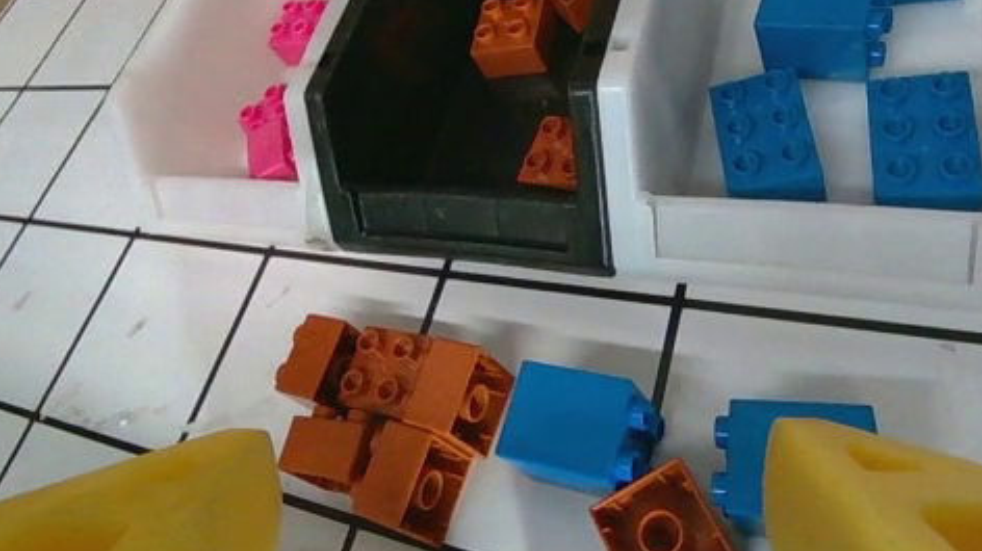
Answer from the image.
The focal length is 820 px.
[request] A graduated filter darkens the photo progressively toward its top edge. Which of the blue lego at pixel [579, 427] or the single orange lego at pixel [664, 537] gets darkened more? Format: JSON
[reply] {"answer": "the blue lego"}
[request] If the gripper slid straight sideways into the single orange lego at pixel [664, 537], which side of the single orange lego at pixel [664, 537], as the camera sees it, would not take the hit, left or right? Format: JSON
[reply] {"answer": "right"}
[request] Seen from the wrist camera, if the arm fetches the single orange lego at pixel [664, 537] and brings it back to the gripper's starting point, is the trip out a move to the left? Format: JSON
[reply] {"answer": "no"}
